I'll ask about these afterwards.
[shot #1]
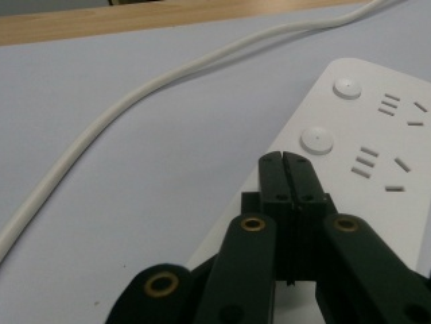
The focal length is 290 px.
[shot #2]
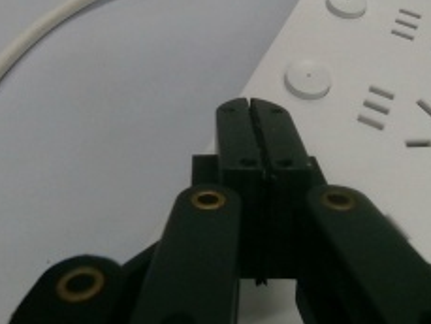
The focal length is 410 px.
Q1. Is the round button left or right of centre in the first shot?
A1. Right

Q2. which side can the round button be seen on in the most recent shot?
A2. Right

